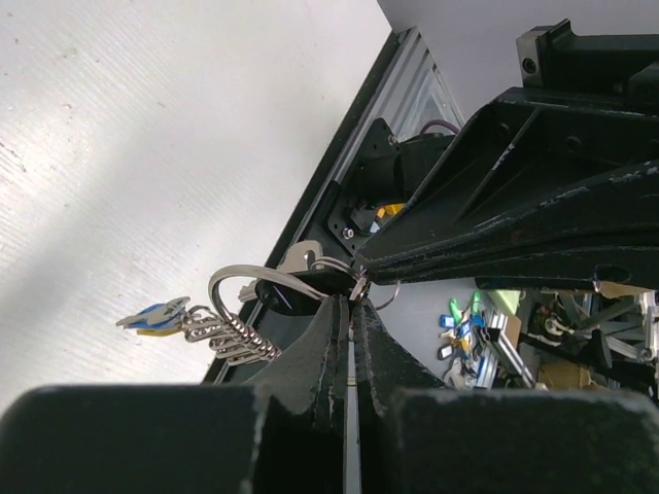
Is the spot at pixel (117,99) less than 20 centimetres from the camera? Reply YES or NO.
NO
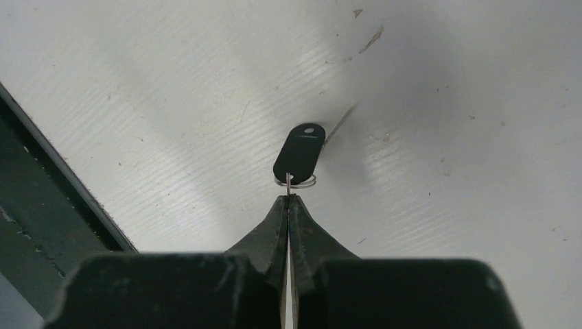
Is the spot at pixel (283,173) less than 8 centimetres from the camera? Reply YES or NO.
NO
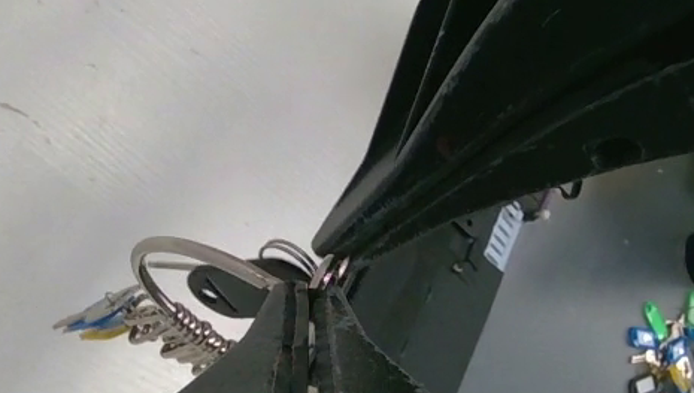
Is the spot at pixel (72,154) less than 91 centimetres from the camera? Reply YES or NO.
YES
